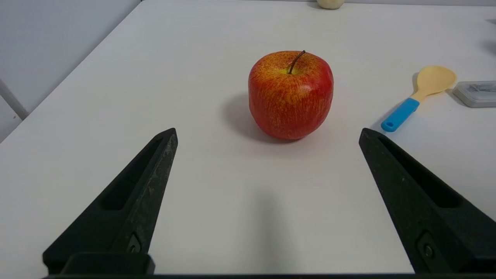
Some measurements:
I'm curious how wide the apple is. Around 7.2 centimeters, I'd say.
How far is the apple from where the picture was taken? Estimated at 19.7 centimeters.
